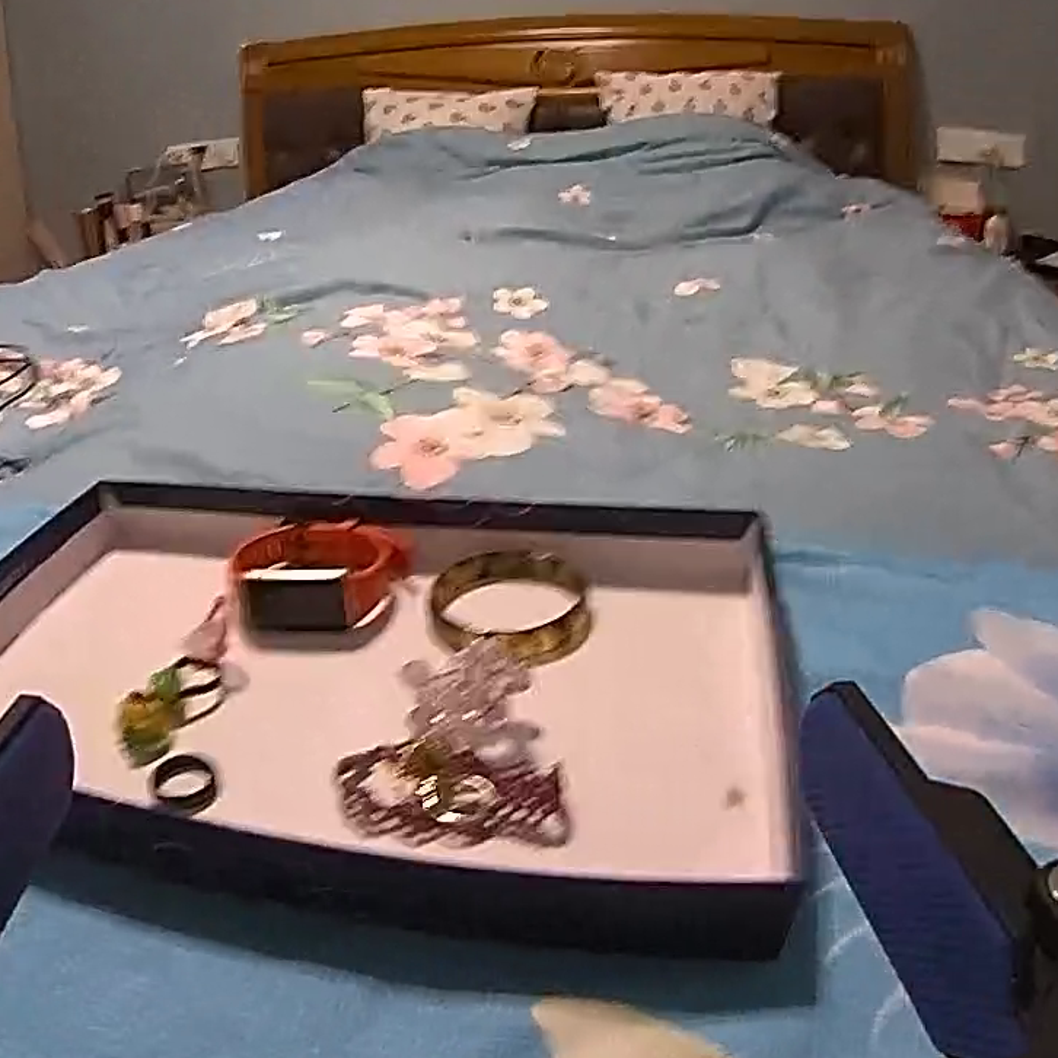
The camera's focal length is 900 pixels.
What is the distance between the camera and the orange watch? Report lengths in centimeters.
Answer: 32.8
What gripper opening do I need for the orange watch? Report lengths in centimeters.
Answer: 6.4
